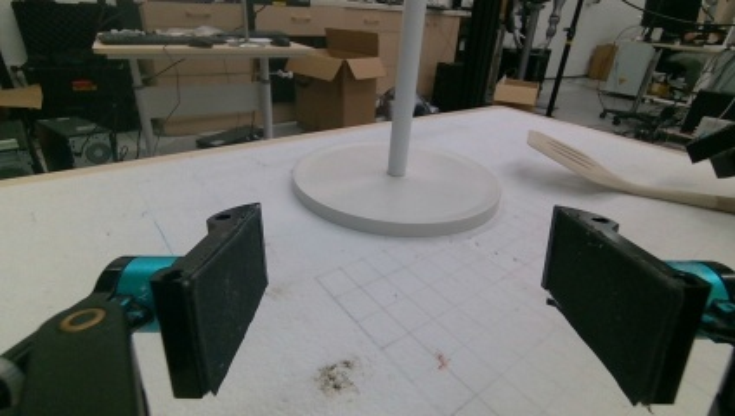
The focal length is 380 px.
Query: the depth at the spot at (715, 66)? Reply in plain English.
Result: The camera is separated from the spot at (715, 66) by 307.0 centimeters.
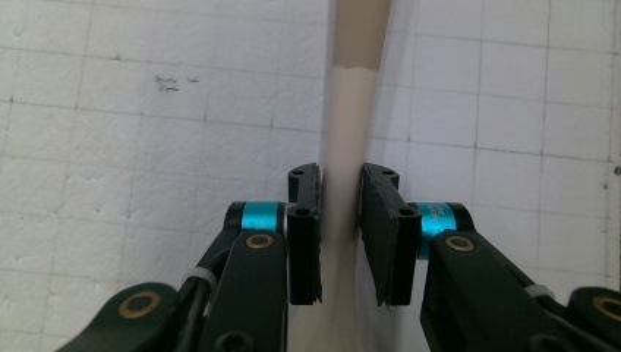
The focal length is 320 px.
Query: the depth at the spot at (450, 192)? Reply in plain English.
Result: The camera is separated from the spot at (450, 192) by 11.1 centimeters.
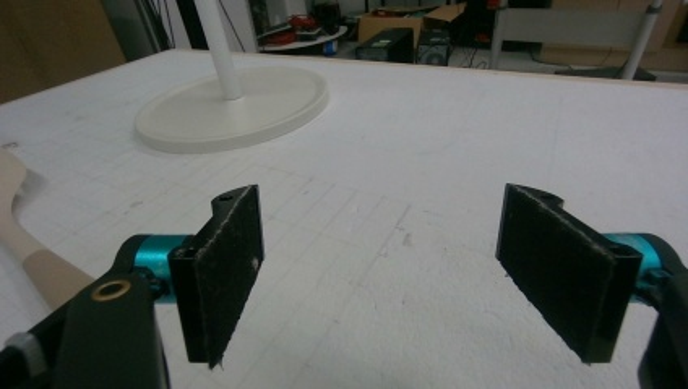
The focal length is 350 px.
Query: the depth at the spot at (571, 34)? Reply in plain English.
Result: The camera is separated from the spot at (571, 34) by 164.4 centimeters.
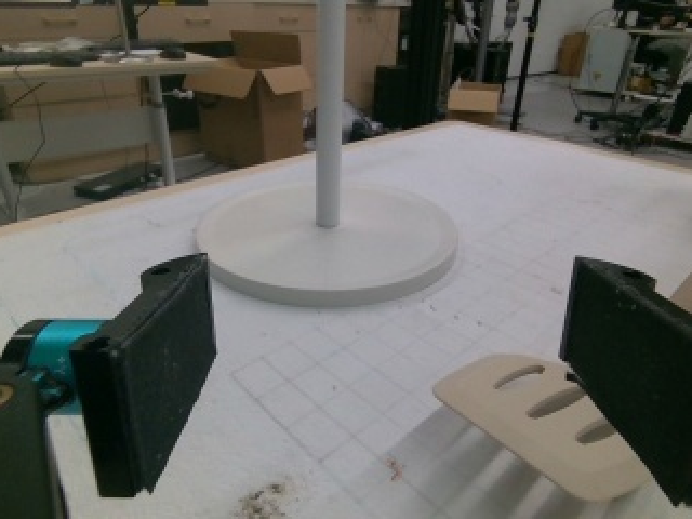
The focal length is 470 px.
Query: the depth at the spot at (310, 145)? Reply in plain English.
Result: The camera is separated from the spot at (310, 145) by 262.3 centimeters.
